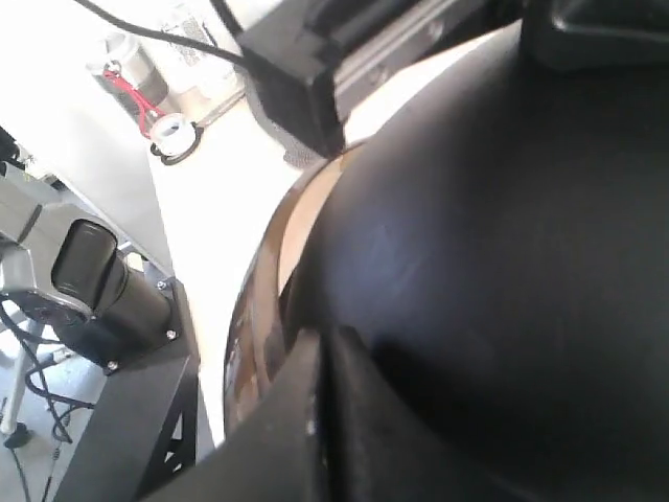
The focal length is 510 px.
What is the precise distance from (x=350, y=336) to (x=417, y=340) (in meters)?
0.01

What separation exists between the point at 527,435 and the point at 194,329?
0.51 meters

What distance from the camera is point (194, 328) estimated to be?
562 millimetres

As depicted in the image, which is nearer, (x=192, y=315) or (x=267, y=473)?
(x=267, y=473)

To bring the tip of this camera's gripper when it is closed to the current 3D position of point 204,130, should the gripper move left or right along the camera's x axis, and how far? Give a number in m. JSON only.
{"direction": "left", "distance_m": 0.191}

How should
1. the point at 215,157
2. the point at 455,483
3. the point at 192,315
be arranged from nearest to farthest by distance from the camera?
1. the point at 455,483
2. the point at 192,315
3. the point at 215,157

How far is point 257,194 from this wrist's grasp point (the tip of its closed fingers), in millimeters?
552

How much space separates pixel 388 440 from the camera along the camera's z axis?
7.3cm

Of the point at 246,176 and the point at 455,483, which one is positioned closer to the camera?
the point at 455,483

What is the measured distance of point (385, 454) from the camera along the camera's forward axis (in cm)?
7.0

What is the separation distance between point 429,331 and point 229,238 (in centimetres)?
53.8

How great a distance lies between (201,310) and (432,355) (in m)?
0.50

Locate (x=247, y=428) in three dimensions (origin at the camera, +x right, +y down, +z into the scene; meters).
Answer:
(-0.013, 0.029, 0.076)

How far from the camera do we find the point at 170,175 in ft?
2.41

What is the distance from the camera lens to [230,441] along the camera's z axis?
72mm

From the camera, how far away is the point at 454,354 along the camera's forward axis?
4.20 inches

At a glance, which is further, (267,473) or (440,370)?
(440,370)

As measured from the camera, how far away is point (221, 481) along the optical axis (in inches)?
2.44

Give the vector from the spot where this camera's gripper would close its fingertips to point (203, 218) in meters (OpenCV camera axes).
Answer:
(-0.167, -0.044, 0.544)

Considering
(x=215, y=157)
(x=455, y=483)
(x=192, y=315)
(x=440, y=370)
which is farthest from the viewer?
(x=215, y=157)

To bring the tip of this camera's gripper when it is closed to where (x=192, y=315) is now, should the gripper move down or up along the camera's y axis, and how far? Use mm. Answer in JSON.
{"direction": "down", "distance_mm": 66}

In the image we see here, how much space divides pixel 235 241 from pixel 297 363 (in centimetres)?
53.8

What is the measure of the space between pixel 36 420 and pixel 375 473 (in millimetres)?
1780

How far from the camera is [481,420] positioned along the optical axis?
10.2 centimetres

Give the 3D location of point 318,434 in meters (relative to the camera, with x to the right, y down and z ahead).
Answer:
(-0.002, 0.031, 0.077)

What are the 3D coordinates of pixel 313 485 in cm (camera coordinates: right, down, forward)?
(-0.2, 3.1, 6.2)

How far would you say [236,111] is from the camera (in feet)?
2.54
